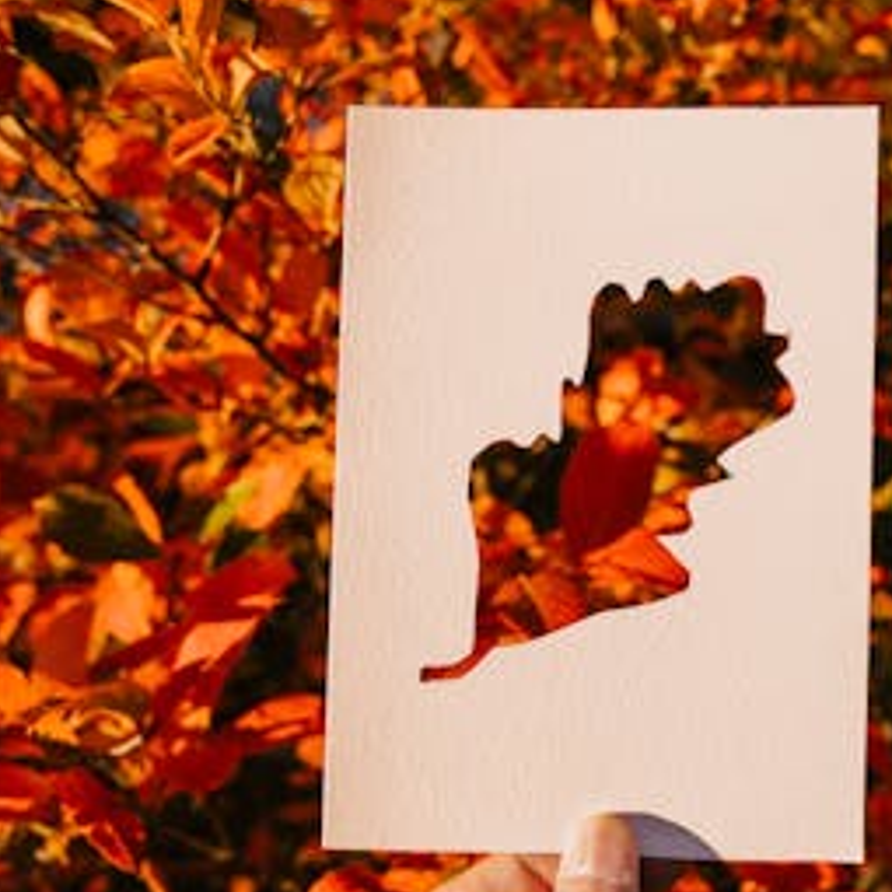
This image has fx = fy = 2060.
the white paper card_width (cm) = 14.3
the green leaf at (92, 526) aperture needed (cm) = 2.2
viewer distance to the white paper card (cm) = 55.6
